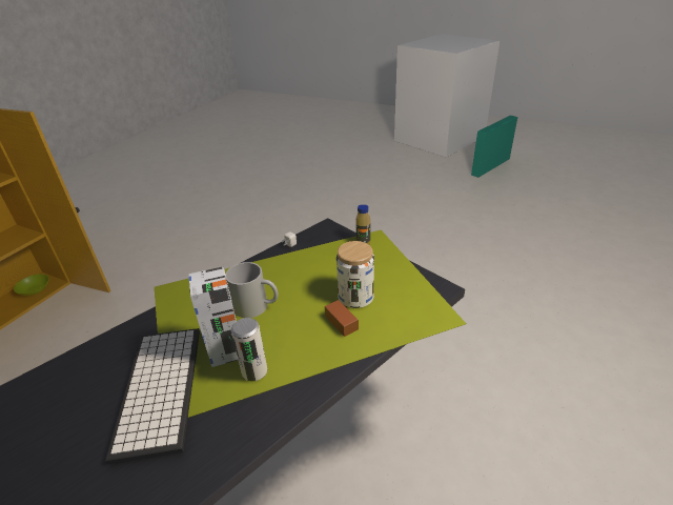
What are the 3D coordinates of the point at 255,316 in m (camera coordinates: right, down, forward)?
(-0.195, 0.152, 1.065)

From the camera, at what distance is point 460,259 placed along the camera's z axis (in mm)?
2292

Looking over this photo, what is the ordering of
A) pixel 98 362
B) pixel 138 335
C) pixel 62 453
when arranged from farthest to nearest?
pixel 138 335 → pixel 98 362 → pixel 62 453

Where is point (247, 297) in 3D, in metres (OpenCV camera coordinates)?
(-0.205, 0.103, 1.027)

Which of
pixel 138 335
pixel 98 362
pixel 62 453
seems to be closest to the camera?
pixel 62 453

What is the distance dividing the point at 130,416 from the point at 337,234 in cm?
74.1

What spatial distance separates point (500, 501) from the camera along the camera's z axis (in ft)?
4.31

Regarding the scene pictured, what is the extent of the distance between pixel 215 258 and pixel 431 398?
1.36m

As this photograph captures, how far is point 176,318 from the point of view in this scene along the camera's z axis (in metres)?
1.07

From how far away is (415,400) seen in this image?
5.279 ft

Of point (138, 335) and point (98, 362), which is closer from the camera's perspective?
point (98, 362)

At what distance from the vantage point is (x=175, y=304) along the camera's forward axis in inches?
43.89

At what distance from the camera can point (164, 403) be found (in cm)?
85.4

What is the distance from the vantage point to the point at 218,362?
37.07 inches

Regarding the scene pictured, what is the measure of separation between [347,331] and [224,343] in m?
0.27

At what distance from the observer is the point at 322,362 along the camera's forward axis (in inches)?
37.11

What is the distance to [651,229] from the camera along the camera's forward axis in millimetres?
2439

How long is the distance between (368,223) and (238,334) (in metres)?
0.55

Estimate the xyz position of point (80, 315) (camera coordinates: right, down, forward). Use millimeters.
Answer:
(-1187, 290, 2062)

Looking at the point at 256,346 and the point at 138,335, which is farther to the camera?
the point at 138,335

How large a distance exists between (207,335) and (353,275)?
0.34 m

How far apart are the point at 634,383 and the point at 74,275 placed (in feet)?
8.17
